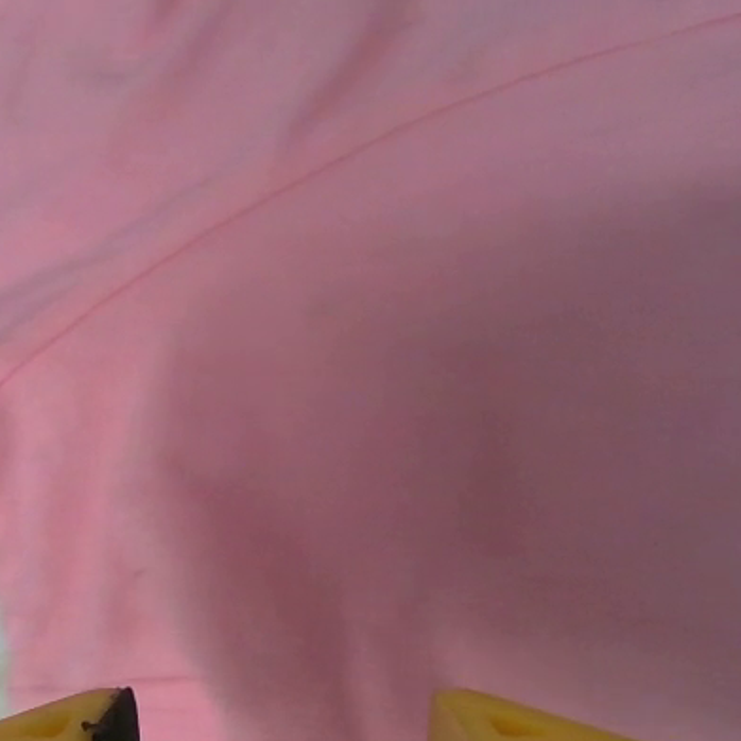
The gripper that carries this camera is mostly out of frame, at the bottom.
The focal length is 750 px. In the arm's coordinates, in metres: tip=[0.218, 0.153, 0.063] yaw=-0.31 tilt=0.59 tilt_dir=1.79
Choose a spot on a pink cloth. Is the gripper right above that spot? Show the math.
Pink cloth: at (333, 324)
Going straight down, the gripper lands at: (370, 636)
Error right in the image ≈ -0.007 m
Error up in the image ≈ 0.062 m
Image right, in the arm's axes = (cos(yaw), sin(yaw)) = (cos(-0.31), sin(-0.31)) = (0.952, -0.305)
Image up, in the arm's axes = (-sin(yaw), cos(yaw)) = (0.305, 0.952)
Move = error right × image right + error up × image up = -0.007 × (0.952, -0.305) + 0.062 × (0.305, 0.952) = (0.012, 0.061) m
New position = tip + move = (0.218, 0.153) + (0.012, 0.061) = (0.230, 0.214) m
Distance to move = √(0.012² + 0.061²) = 0.062 m
Lined up (within 0.02 m)? 0.062 ≥ 0.02, so no
